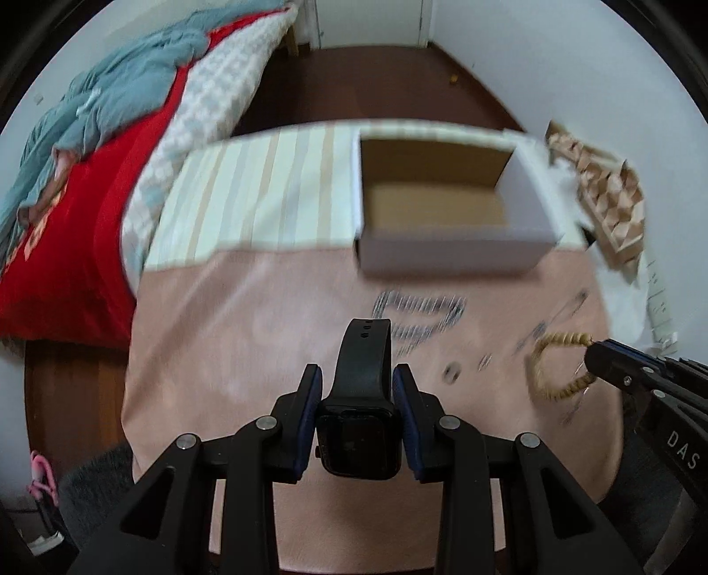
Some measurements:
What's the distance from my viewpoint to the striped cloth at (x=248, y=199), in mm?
~289mm
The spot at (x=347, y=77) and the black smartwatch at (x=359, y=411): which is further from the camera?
The spot at (x=347, y=77)
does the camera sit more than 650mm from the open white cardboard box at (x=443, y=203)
No
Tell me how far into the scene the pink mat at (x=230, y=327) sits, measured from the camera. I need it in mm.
~236mm
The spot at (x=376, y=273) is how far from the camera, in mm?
~253mm
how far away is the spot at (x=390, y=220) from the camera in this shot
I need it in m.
~0.272m
